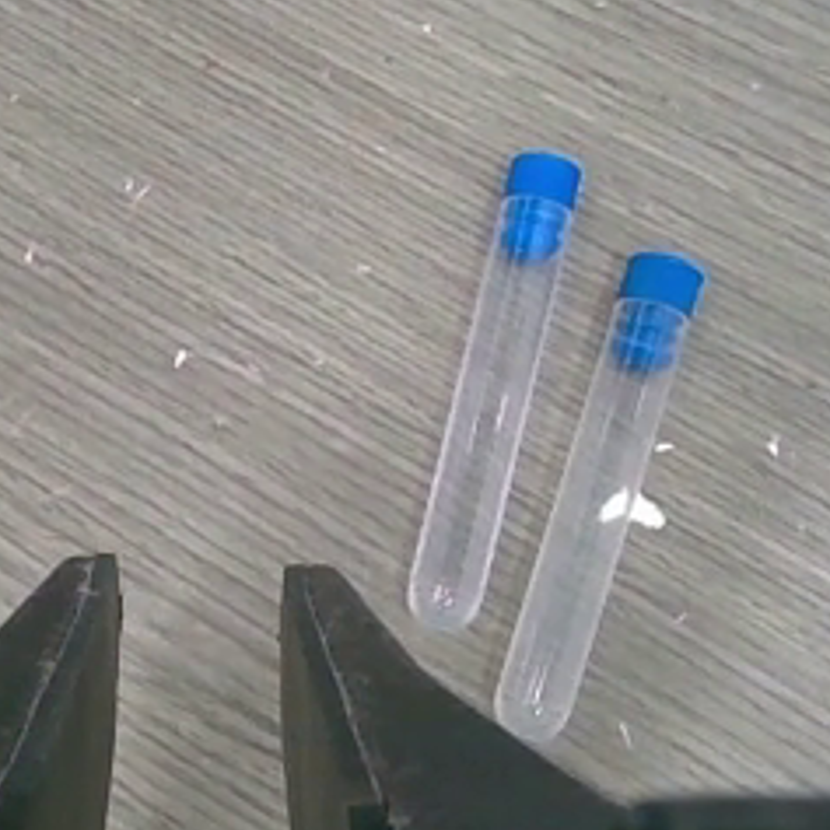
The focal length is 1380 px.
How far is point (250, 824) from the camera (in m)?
0.229
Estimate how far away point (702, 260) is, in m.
0.244
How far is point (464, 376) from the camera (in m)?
0.239
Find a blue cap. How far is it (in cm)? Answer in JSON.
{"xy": [541, 183], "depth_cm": 23.7}
